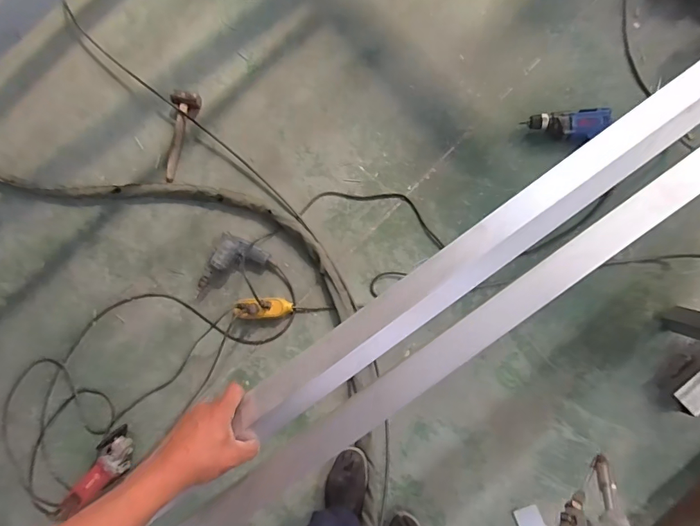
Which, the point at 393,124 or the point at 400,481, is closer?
the point at 400,481

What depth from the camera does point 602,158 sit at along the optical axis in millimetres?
550

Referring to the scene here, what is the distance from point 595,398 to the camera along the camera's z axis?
3.386 feet

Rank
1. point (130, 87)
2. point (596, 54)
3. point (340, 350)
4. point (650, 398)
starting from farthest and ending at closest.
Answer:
1. point (130, 87)
2. point (596, 54)
3. point (650, 398)
4. point (340, 350)

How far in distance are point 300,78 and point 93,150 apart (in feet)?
2.209

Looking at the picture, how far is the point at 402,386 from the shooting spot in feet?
1.948

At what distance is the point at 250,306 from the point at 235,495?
1.871 ft

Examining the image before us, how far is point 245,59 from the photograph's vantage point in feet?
4.140

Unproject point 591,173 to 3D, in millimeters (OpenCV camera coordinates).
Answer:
(318, -118, 548)

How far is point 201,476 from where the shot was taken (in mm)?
500

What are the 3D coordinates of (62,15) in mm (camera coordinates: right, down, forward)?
(-928, -797, 1341)

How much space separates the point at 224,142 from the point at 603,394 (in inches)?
48.25

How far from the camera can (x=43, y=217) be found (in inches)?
49.58

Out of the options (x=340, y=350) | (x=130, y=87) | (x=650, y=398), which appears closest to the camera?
(x=340, y=350)

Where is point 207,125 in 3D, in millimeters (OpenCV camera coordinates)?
(-424, -408, 1237)

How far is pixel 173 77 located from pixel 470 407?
1.289 m

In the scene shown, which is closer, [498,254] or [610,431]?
[498,254]

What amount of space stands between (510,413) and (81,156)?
4.797ft

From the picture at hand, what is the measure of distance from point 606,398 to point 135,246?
134.6 cm

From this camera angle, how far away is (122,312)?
120.8 cm

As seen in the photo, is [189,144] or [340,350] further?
[189,144]

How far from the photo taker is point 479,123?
1.142m

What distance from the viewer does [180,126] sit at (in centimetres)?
124.9
